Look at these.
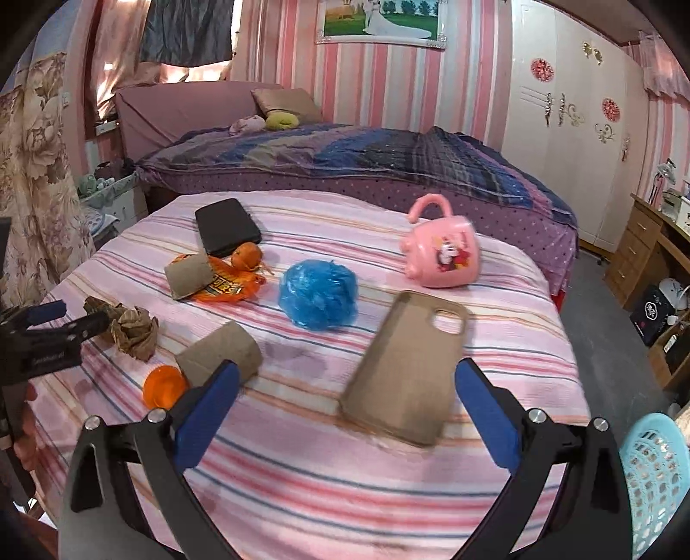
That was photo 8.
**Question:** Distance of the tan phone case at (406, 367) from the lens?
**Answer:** 19.7 centimeters.

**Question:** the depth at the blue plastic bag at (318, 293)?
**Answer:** 20.6 centimeters.

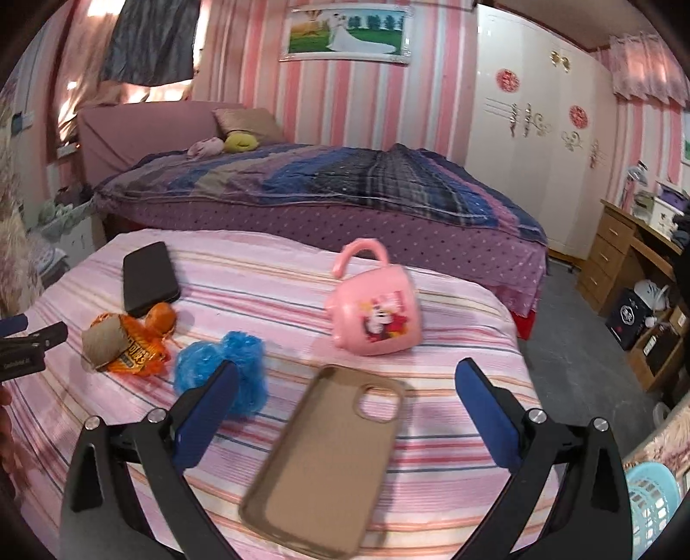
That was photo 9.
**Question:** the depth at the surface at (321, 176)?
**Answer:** 84.2 centimeters.

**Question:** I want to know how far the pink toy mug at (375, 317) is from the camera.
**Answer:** 20.4 centimeters.

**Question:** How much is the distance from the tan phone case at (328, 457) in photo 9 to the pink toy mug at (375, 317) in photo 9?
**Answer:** 11.1 centimeters.

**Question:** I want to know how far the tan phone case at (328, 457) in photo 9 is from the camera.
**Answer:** 15.1 centimeters.

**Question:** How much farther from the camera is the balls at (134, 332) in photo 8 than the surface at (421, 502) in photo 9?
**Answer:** 4.9 centimeters.

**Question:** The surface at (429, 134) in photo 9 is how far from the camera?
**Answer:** 221.7 centimeters.

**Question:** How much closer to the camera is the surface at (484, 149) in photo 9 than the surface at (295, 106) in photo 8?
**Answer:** 46.4 centimeters.

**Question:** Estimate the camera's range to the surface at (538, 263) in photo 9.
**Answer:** 67.4 centimeters.

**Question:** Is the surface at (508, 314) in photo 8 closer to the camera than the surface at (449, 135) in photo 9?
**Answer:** Yes.

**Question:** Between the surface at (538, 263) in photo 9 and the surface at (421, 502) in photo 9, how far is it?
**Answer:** 81.1 centimeters.

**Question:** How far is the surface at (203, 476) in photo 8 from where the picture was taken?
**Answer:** 11.6 centimeters.

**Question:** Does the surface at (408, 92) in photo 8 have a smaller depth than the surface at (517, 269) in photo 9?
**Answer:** No.

